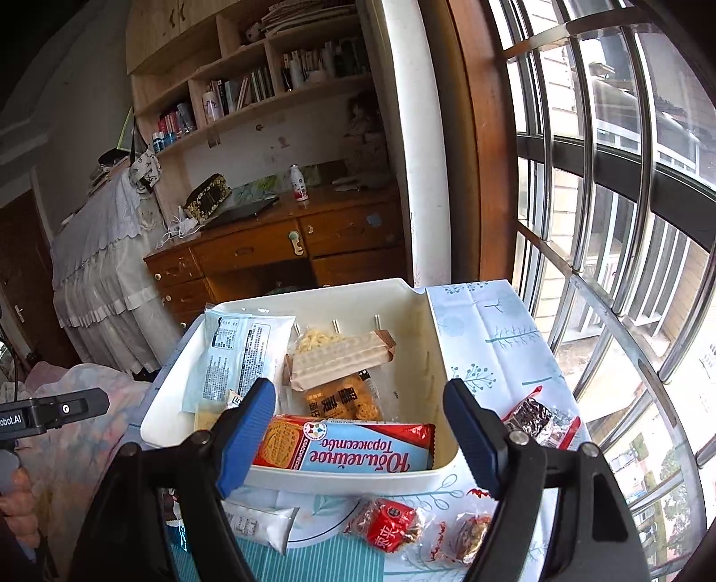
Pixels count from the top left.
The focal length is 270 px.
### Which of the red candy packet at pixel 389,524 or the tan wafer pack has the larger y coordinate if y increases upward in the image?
the tan wafer pack

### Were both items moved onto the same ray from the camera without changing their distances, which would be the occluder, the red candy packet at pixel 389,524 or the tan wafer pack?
the red candy packet

